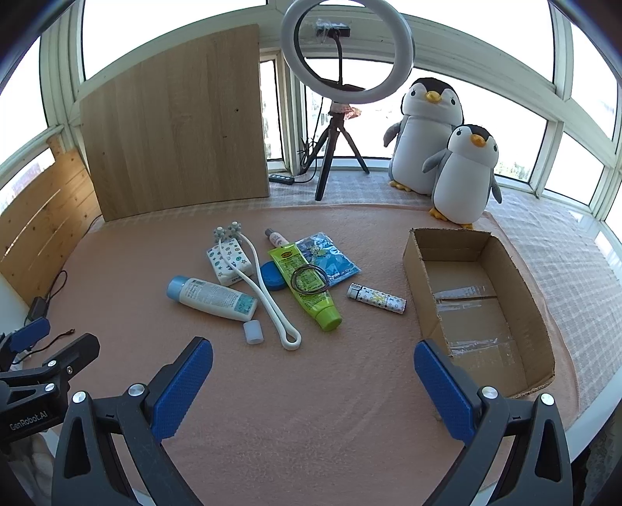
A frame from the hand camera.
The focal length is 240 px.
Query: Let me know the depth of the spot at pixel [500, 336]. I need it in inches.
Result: 10.2 inches
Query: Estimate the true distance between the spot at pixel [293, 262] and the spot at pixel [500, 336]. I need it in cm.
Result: 33.0 centimetres
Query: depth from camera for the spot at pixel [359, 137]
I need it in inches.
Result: 22.3 inches
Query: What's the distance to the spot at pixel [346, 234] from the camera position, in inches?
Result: 16.5 inches
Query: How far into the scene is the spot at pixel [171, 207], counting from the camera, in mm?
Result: 525 millimetres
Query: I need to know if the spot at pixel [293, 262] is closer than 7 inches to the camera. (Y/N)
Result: N
